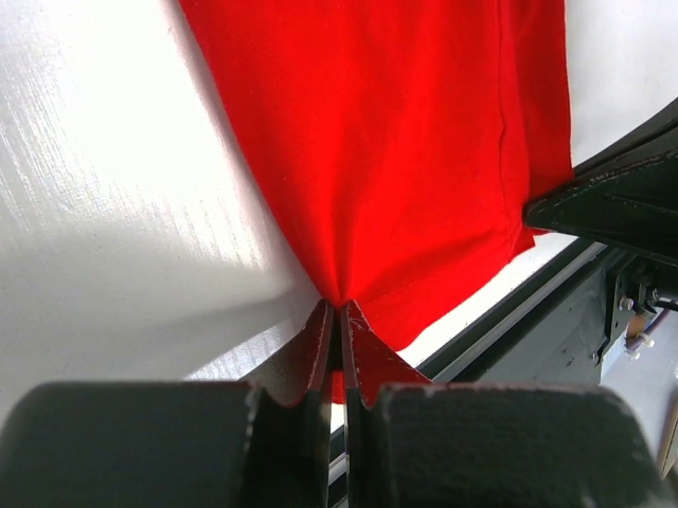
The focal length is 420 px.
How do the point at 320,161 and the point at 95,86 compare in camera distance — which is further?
the point at 320,161

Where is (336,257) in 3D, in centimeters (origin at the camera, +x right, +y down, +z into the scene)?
(-0.2, -0.1, 14.0)

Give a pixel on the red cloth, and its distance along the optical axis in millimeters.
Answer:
[392,148], 149 millimeters

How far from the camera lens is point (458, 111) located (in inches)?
6.73

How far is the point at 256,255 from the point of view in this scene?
13.2cm

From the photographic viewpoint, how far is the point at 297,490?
2.26 inches

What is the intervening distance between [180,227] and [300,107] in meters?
0.05

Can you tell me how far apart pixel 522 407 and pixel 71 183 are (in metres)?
0.11

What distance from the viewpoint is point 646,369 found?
0.50 meters

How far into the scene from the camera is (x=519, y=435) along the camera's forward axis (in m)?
0.03

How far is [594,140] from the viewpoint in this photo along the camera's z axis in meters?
0.27

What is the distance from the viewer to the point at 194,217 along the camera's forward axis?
0.12 meters

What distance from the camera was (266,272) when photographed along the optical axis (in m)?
0.14

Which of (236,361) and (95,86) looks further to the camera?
(236,361)

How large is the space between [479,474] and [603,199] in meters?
0.20

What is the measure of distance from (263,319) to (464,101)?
12.0 centimetres

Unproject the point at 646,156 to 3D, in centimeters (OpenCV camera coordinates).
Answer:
(13.2, -4.5, 17.7)

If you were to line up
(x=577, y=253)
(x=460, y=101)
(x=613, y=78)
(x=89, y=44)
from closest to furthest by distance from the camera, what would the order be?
(x=89, y=44), (x=460, y=101), (x=613, y=78), (x=577, y=253)
